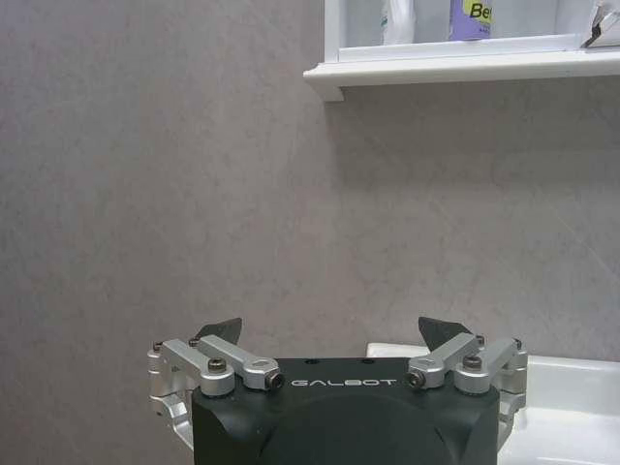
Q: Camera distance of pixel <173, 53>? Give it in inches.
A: 22.6 in
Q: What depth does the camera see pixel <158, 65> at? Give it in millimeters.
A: 578 mm
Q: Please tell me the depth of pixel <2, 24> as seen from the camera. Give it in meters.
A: 0.589 m
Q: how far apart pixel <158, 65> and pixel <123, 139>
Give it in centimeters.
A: 12.7 cm
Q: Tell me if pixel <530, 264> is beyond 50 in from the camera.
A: Nope
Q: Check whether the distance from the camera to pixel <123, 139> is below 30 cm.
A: Nope
